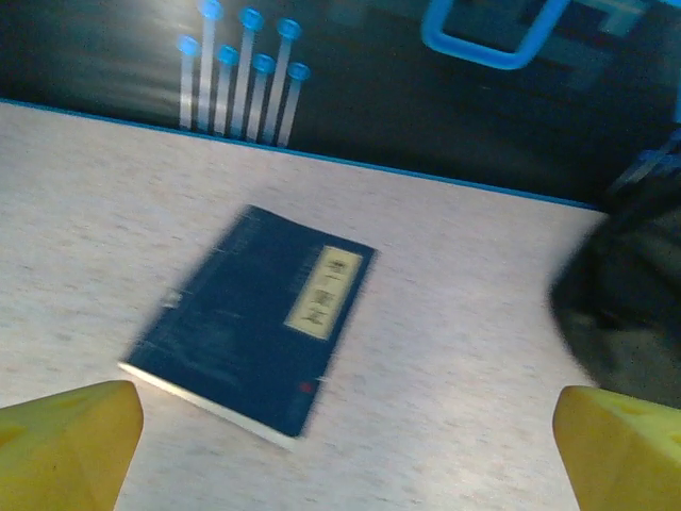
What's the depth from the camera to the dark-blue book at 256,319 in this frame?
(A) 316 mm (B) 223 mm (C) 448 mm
A
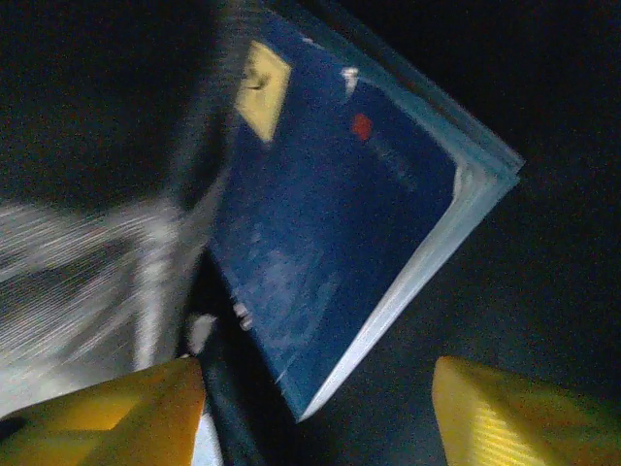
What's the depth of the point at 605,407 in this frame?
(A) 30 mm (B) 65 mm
B
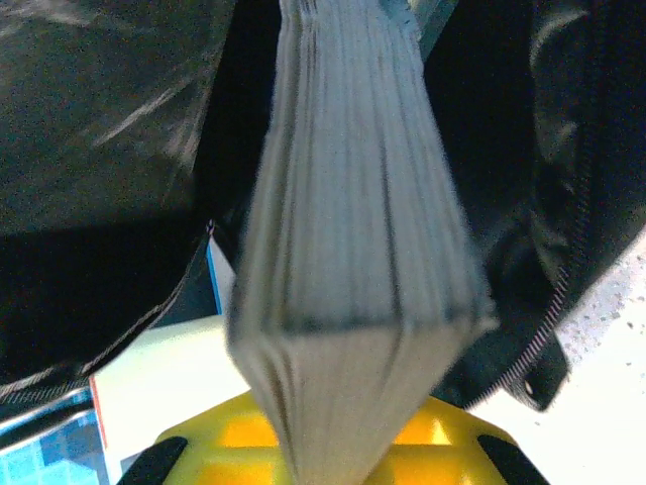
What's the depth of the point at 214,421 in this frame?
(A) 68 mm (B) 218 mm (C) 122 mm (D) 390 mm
A
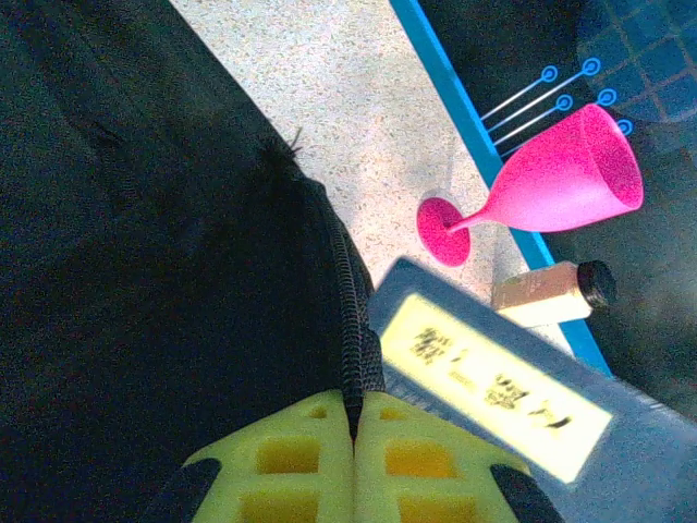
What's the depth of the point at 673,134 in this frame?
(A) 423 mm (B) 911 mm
A
